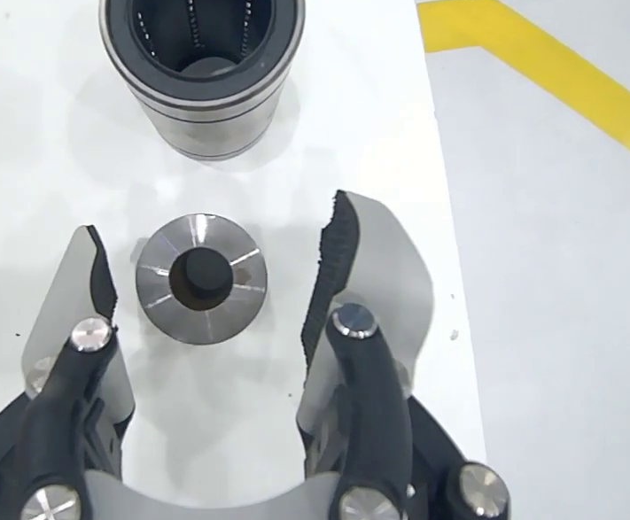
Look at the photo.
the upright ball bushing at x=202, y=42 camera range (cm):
14.2
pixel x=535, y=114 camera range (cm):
82.9
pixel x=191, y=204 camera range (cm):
16.0
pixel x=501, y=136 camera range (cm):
81.9
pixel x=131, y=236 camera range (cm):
15.7
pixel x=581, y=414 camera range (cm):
85.6
